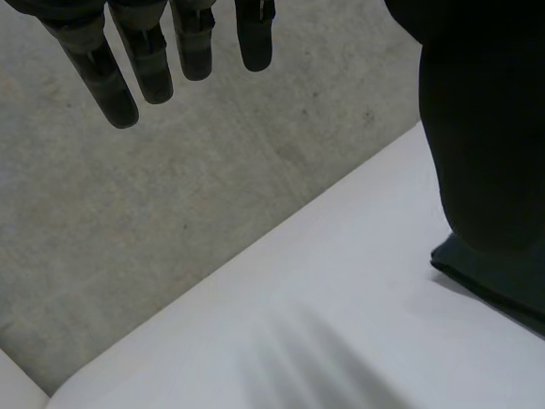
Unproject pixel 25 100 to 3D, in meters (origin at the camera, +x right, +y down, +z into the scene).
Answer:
(-0.390, -0.165, 0.573)

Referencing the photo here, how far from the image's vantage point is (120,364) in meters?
0.56

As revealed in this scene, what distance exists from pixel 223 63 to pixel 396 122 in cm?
37.2

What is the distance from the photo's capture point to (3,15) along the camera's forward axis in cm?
55.3

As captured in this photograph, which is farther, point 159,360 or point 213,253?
point 213,253

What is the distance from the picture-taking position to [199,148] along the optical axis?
0.66 meters

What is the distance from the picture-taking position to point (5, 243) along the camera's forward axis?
0.59 metres

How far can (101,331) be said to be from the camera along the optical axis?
644mm

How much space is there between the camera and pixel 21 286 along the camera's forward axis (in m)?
0.60

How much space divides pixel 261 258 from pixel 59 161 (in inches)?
14.52

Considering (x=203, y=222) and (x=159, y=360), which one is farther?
(x=203, y=222)

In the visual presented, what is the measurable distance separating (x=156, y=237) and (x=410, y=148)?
491 millimetres

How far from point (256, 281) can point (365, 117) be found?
40.9cm

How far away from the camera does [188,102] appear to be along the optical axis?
25.50 inches

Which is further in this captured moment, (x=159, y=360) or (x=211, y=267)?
(x=211, y=267)

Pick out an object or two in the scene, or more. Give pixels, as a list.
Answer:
- shorts (520, 281)

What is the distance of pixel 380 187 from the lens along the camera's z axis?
0.60 metres

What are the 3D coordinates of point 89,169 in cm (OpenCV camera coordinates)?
(-30.7, -5.8, 61.2)
